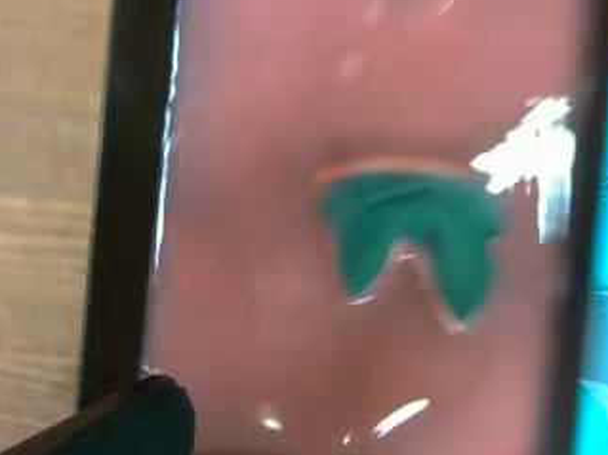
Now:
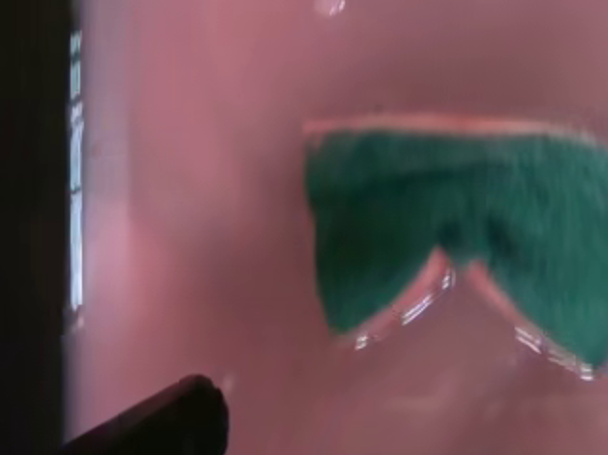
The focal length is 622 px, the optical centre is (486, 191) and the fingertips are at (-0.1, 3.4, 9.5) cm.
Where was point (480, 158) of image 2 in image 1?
[424, 187]
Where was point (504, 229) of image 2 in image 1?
[434, 229]
